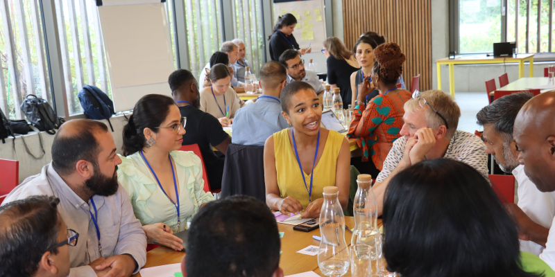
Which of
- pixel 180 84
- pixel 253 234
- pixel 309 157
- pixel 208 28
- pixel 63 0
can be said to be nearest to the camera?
pixel 253 234

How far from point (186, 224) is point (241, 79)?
5401 millimetres

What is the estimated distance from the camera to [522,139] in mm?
1586

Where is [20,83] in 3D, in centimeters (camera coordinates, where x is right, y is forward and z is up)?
(-310, 538, 67)

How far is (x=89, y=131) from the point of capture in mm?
1812

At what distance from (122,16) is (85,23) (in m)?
0.65

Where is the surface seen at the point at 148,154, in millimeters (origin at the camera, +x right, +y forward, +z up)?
(-686, 2373, -83)

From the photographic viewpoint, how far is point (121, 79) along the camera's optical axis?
6012 mm

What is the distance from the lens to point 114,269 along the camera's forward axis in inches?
64.4

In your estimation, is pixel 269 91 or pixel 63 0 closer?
pixel 269 91

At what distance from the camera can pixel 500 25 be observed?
423 inches

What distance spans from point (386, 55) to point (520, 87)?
304 centimetres

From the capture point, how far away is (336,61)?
625 cm

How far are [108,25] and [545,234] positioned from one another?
558 centimetres

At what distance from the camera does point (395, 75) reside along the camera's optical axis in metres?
3.67

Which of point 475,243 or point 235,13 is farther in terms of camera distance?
point 235,13

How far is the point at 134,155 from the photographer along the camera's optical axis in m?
2.36

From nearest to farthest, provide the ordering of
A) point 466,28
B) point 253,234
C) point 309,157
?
point 253,234
point 309,157
point 466,28

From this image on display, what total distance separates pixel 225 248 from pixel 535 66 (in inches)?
445

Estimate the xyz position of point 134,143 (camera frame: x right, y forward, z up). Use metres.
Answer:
(-0.77, 2.39, -0.02)

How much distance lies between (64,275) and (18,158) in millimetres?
4314

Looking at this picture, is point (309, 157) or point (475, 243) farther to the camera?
point (309, 157)

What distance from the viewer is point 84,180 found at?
181cm
